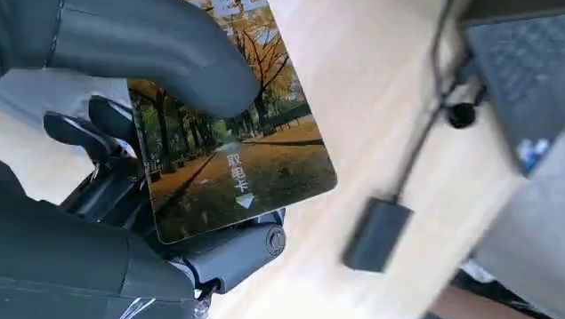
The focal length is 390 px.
Prompt: Which is more close to camera, the spot at (489, 194) or the card at pixel (234, 153)?
Response: It looks like the card at pixel (234, 153) is nearer.

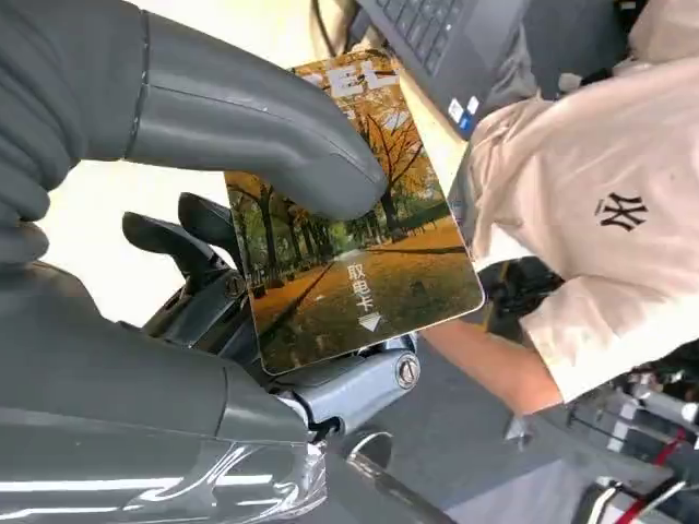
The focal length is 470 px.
Prompt: Which is more close to camera, the spot at (145, 268) or the spot at (272, 278)?
Response: It looks like the spot at (272, 278) is nearer.

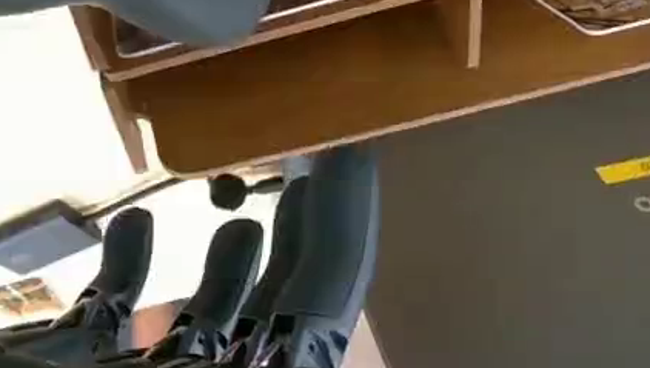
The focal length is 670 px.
Prompt: Which is more close to camera, the spot at (538, 270) or the spot at (512, 157)?
Response: It looks like the spot at (538, 270) is nearer.

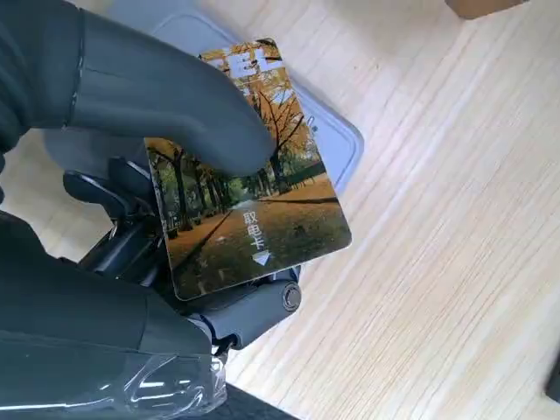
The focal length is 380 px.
Prompt: Which is more close to camera, the card at pixel (268, 222) or the sensor at pixel (330, 131)?
Response: It looks like the card is nearer.

